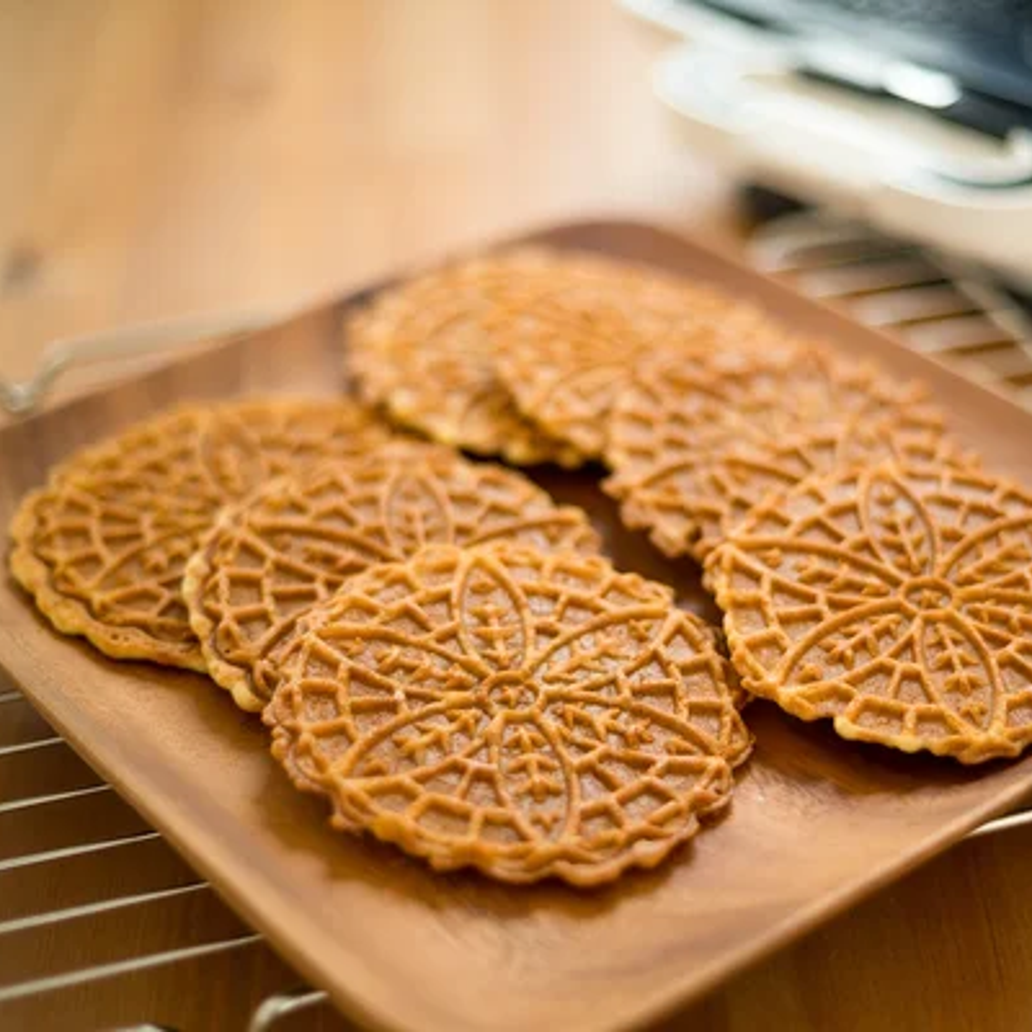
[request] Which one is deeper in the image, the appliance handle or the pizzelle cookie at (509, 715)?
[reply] the appliance handle
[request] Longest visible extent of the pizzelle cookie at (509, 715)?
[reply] 103 mm
